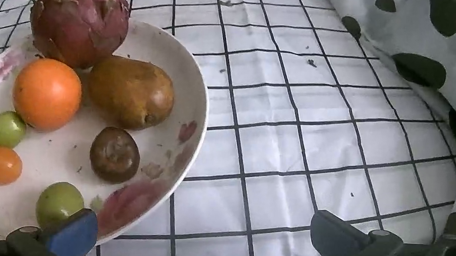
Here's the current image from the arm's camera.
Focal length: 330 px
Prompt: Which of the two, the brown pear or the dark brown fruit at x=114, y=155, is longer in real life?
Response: the brown pear

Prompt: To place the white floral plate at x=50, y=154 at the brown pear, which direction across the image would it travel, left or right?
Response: right

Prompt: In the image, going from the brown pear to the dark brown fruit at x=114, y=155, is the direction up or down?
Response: down

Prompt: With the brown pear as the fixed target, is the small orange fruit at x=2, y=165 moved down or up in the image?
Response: up

